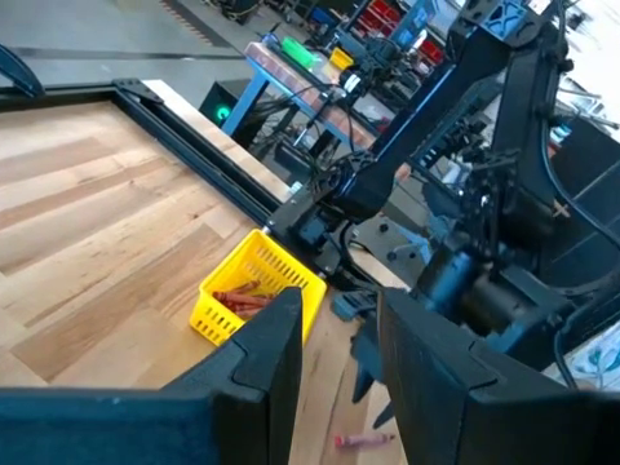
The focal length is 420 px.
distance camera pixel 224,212 60.5 cm
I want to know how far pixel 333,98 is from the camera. 162.5 cm
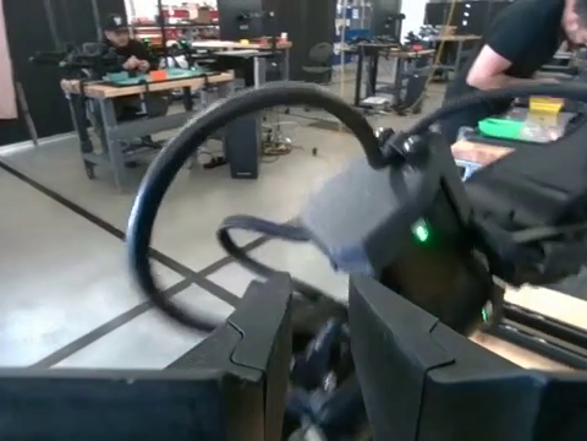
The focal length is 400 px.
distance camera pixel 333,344 19.0 cm
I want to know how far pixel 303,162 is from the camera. 414.0 cm
